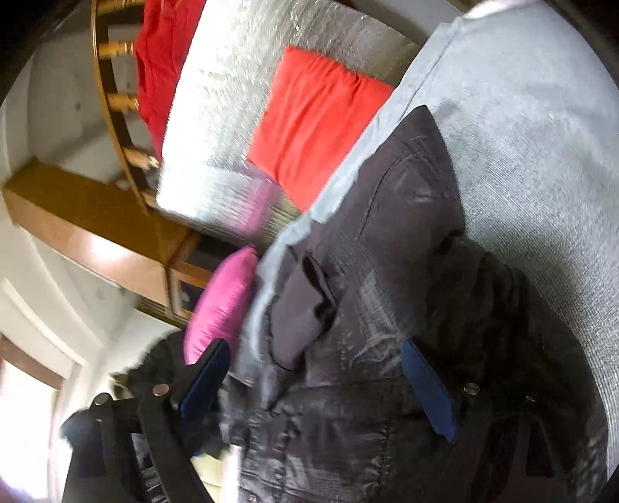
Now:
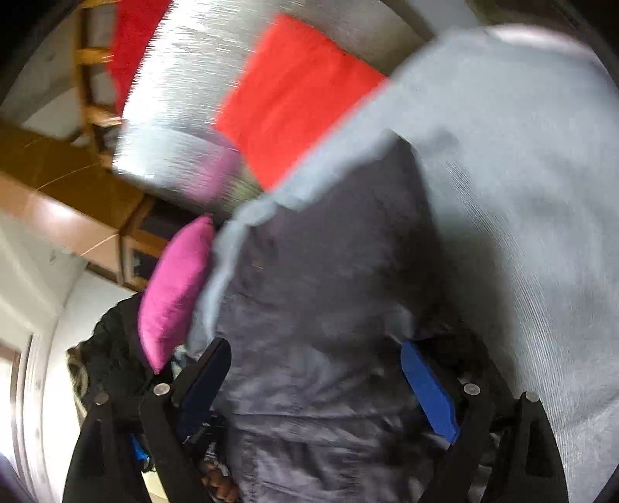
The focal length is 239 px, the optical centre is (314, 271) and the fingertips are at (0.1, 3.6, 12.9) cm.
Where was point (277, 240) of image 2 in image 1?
[313, 252]
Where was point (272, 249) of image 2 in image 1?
[308, 261]
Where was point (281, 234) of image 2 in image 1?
[317, 247]
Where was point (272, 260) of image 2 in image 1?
[309, 269]
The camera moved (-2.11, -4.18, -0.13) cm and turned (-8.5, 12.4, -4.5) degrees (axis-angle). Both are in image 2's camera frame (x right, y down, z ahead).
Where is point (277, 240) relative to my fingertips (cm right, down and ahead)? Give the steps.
In image 1: (313, 252)
Lens distortion: small
Without the rotation = (313, 252) rotated by (8.5, -12.4, 4.5) degrees = (263, 212)
Parallax in y = 212 - 240 = -28 px
Pixels from centre = 212 - 271 = -59 px
Depth = (focal length * move down - pixels from centre * move ahead) / parallax = (239 * (-4.18) - (-59) * (-0.13)) / (-28) = (-999.02 - 7.67) / (-28) = -1006.69 / (-28) = 36.0 cm
Right of the camera = (x - centre x) * depth / focal length = (277 - 314) * 36.0 / 239 = -5.6 cm
Down from the camera = (y - centre y) * depth / focal length = (240 - 271) * 36.0 / 239 = -4.7 cm
From the fingertips = (right, down, depth) - fingertips = (-5.6, -4.7, 36.0) - (0.1, 3.6, 12.9) = (-5.7, -8.3, 23.1) cm
If I closed now, would that point be between the fingertips? no
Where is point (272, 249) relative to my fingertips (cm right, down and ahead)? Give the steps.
In image 1: (308, 261)
Lens distortion: small
Without the rotation = (308, 261) rotated by (8.5, -12.4, 4.5) degrees = (257, 221)
Parallax in y = 221 - 249 = -28 px
Pixels from centre = 221 - 271 = -50 px
Depth = (focal length * move down - pixels from centre * move ahead) / parallax = (239 * (-4.18) - (-50) * (-0.13)) / (-28) = (-999.02 - 6.5) / (-28) = -1005.52 / (-28) = 35.9 cm
Right of the camera = (x - centre x) * depth / focal length = (272 - 314) * 35.9 / 239 = -6.3 cm
Down from the camera = (y - centre y) * depth / focal length = (249 - 271) * 35.9 / 239 = -3.3 cm
From the fingertips = (right, down, depth) - fingertips = (-6.3, -3.3, 35.9) - (0.1, 3.6, 12.9) = (-6.4, -6.9, 23.0) cm
If I closed now, would that point be between the fingertips? no
